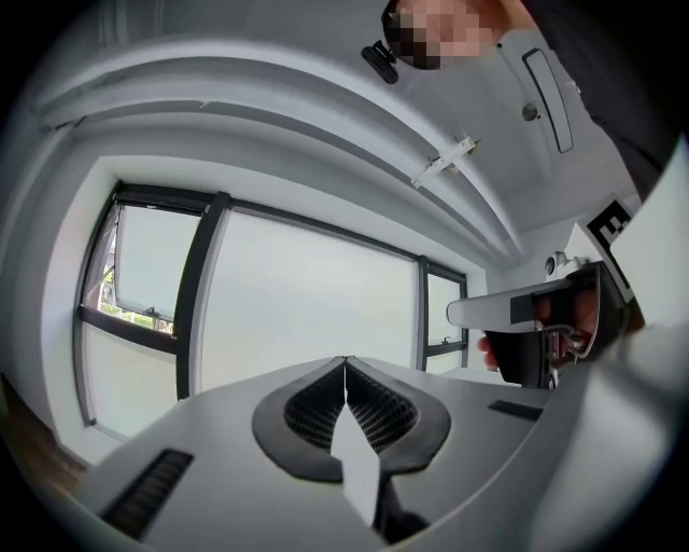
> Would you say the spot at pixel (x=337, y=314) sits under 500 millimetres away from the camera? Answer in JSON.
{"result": false}
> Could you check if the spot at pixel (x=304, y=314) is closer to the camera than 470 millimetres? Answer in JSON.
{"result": false}
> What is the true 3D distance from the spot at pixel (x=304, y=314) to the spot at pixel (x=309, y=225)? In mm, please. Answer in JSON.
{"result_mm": 568}
